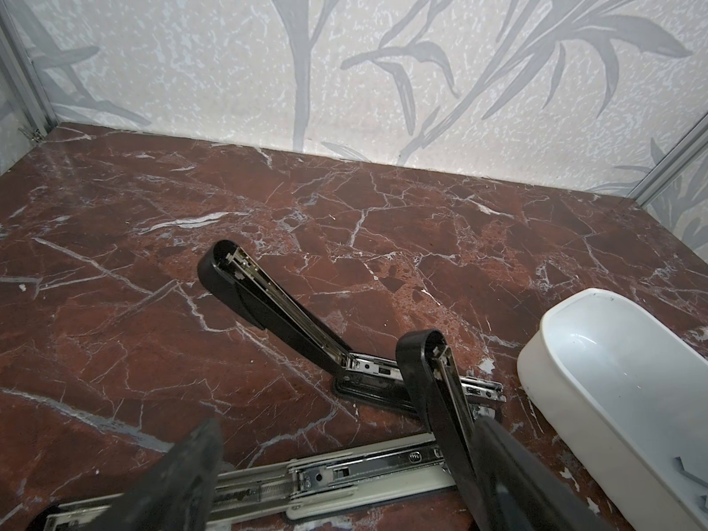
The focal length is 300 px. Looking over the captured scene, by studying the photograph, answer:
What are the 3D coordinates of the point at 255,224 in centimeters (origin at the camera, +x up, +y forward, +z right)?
(5.0, 38.0, -12.7)

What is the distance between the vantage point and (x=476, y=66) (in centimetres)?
50.1

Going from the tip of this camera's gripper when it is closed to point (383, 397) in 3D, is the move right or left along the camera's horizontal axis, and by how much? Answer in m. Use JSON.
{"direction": "right", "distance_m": 0.029}

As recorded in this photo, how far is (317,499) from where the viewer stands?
20.7 cm

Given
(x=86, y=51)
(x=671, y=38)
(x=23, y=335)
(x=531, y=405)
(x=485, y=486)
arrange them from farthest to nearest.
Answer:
(x=671, y=38)
(x=86, y=51)
(x=531, y=405)
(x=23, y=335)
(x=485, y=486)

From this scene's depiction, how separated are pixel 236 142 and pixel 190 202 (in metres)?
0.164

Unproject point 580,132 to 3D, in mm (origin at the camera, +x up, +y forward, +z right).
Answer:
(251, 615, 458)

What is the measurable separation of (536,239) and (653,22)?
37.8 centimetres

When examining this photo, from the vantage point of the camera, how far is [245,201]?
403 millimetres

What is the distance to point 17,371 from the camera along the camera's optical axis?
0.220m

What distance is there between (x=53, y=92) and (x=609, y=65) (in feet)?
2.983

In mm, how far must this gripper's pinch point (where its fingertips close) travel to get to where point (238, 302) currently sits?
132

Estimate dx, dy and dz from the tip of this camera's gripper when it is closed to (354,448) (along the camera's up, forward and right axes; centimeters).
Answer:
(-8.5, 14.4, 0.4)

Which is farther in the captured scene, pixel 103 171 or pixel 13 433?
pixel 103 171

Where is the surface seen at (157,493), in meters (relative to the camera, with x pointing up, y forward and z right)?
(-0.047, 0.065, -0.043)

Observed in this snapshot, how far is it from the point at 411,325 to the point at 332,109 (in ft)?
1.240

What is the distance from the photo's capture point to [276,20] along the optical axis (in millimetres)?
420

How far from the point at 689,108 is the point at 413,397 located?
842mm

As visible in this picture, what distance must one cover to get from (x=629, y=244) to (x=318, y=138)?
1.952ft

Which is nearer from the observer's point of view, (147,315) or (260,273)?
(260,273)

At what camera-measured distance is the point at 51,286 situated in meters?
0.268

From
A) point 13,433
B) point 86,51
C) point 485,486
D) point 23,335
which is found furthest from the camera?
point 86,51

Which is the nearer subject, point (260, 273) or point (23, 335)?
point (260, 273)

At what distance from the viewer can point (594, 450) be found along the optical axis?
0.841 feet

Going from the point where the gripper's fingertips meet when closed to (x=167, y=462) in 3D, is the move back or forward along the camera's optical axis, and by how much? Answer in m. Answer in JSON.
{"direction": "back", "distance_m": 0.022}

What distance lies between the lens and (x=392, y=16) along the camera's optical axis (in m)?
0.439

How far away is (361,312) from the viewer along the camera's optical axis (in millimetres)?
328
